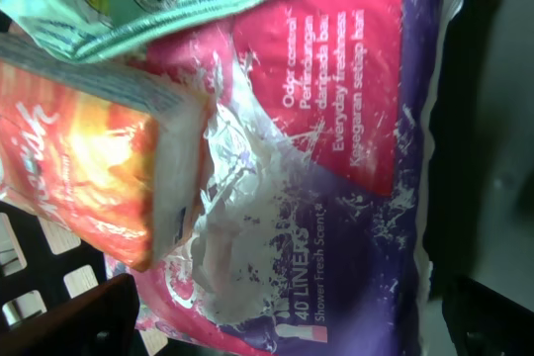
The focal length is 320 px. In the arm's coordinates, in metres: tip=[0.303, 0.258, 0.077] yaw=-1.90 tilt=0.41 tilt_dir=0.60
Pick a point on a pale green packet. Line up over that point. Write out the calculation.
Pale green packet: pixel (87, 30)
Where the gripper would land: (287, 289)
Error right in the picture: about -0.049 m
Error up in the picture: about 0.072 m
Picture right, in the arm's axes = (cos(yaw), sin(yaw)) = (cos(-1.90), sin(-1.90)) = (-0.323, -0.946)
Picture up, in the arm's axes = (-sin(yaw), cos(yaw)) = (0.946, -0.323)
Move = error right * picture right + error up * picture up = -0.049 * (-0.323, -0.946) + 0.072 * (0.946, -0.323) = (0.084, 0.023) m
New position = tip + move = (0.303, 0.258) + (0.084, 0.023) = (0.387, 0.281) m
Distance to move = sqrt(0.084^2 + 0.023^2) = 0.087 m
Lined up already (within 0.02 m)? 0.087 >= 0.02, so no
